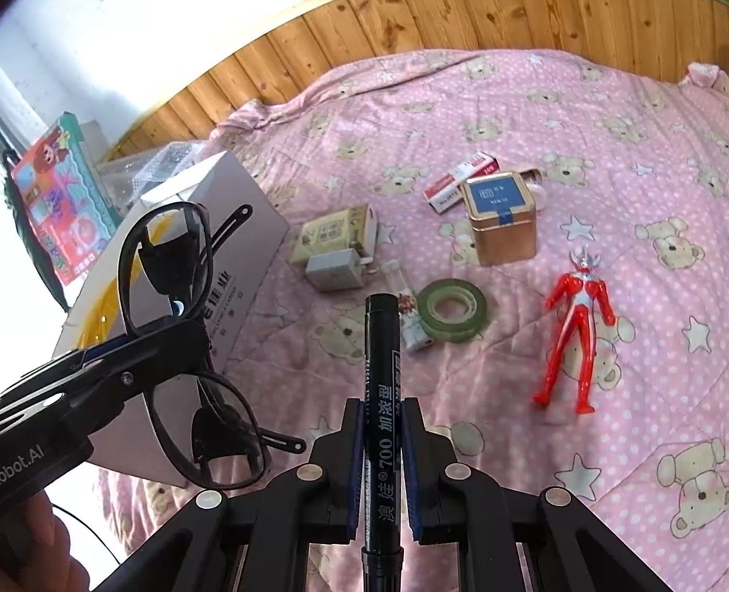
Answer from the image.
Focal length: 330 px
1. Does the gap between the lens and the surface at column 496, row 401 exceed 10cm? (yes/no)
Yes
